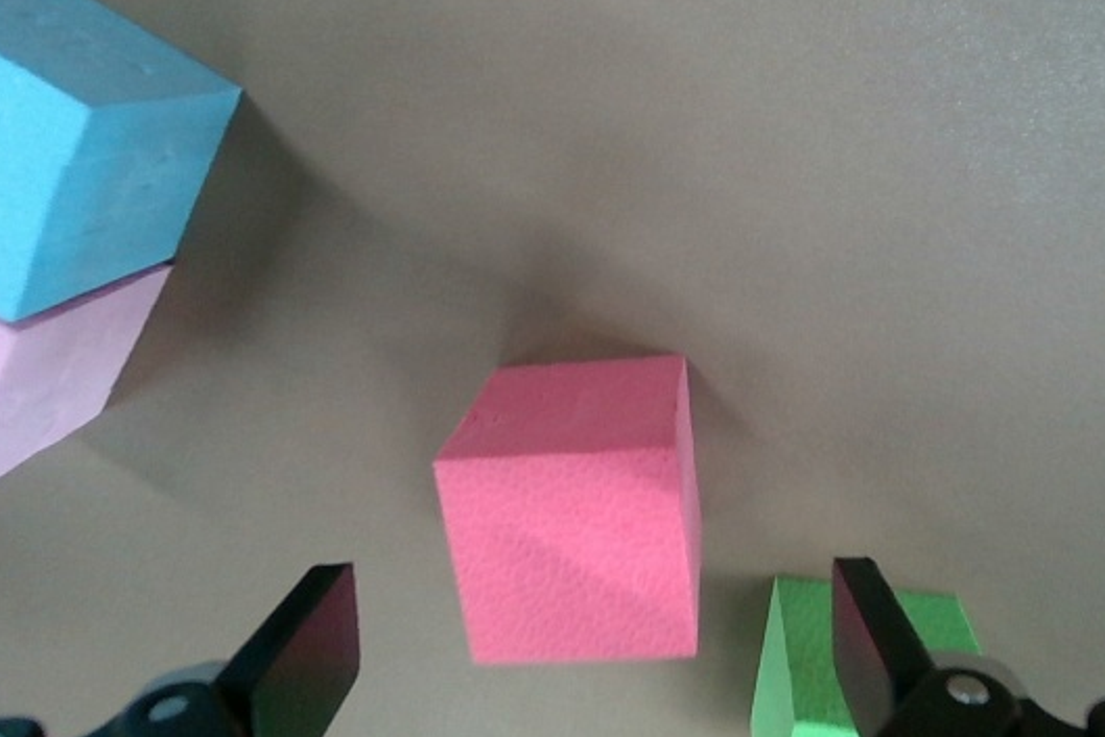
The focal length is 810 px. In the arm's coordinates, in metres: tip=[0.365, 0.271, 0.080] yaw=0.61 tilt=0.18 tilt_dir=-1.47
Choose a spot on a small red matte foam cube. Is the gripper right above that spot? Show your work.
Small red matte foam cube: pixel (567, 466)
Going straight down, the gripper lands at: (610, 511)
Offset right in the picture ~ -0.009 m
Offset up in the picture ~ 0.011 m
Picture right, in the arm's axes = (cos(yaw), sin(yaw)) = (cos(0.61), sin(0.61)) = (0.820, 0.573)
Picture up, in the arm's axes = (-sin(yaw), cos(yaw)) = (-0.573, 0.820)
Move = offset right * picture right + offset up * picture up = -0.009 * (0.820, 0.573) + 0.011 * (-0.573, 0.820) = (-0.014, 0.004) m
Goal = tip + move = (0.365, 0.271) + (-0.014, 0.004) = (0.351, 0.275) m
Distance to move = sqrt((-0.014)**2 + 0.004**2) = 0.015 m
Lined up (within 0.02 m)? 0.015 < 0.02, so yes
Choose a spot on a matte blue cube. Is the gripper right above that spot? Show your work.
Matte blue cube: pixel (103, 122)
Going straight down, the gripper lands at: (610, 511)
Offset right in the picture ~ -0.111 m
Offset up in the picture ~ 0.090 m
Picture right, in the arm's axes = (cos(yaw), sin(yaw)) = (cos(0.61), sin(0.61)) = (0.820, 0.573)
Picture up, in the arm's axes = (-sin(yaw), cos(yaw)) = (-0.573, 0.820)
Move = offset right * picture right + offset up * picture up = -0.111 * (0.820, 0.573) + 0.090 * (-0.573, 0.820) = (-0.143, 0.010) m
Goal = tip + move = (0.365, 0.271) + (-0.143, 0.010) = (0.222, 0.281) m
Distance to move = sqrt((-0.143)**2 + 0.010**2) = 0.143 m
Lined up (within 0.02 m)? 0.143 >= 0.02, so no
